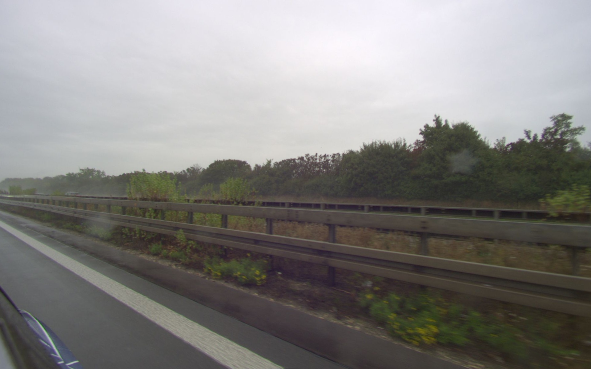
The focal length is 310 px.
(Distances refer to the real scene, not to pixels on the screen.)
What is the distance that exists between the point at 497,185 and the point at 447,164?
3836mm

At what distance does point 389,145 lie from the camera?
98.8 ft

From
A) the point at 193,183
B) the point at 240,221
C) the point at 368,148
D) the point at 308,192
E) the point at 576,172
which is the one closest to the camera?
the point at 240,221

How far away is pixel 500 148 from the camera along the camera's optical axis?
89.6 ft

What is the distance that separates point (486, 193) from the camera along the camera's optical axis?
79.8 feet

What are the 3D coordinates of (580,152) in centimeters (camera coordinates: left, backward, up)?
(-2127, -2258, 224)

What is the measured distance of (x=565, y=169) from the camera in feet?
70.6

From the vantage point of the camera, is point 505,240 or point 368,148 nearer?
point 505,240

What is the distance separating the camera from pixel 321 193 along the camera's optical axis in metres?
35.3

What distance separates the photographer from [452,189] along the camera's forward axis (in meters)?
25.3

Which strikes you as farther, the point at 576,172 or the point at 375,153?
the point at 375,153

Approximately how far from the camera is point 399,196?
1143 inches

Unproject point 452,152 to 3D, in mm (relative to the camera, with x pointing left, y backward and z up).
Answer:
(-13293, -25316, 2524)

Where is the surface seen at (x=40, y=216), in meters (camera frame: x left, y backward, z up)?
(13.23, -16.21, -1.71)

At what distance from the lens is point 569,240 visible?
269cm

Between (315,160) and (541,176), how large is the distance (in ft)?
73.3

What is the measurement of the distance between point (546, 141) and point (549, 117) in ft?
9.50

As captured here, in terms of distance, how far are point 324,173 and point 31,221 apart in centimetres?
2858

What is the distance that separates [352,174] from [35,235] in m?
26.2

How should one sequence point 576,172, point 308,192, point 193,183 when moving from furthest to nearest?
point 193,183
point 308,192
point 576,172

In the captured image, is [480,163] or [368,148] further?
[368,148]

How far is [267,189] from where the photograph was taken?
133 ft

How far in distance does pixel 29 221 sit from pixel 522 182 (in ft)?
102
